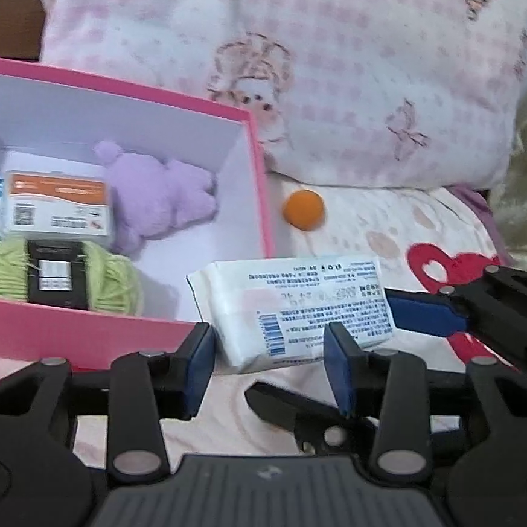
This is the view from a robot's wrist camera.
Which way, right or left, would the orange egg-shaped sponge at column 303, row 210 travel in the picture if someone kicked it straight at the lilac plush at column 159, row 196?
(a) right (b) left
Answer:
(b)
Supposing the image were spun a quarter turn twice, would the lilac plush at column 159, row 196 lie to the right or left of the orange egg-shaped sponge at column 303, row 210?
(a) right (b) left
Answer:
(a)
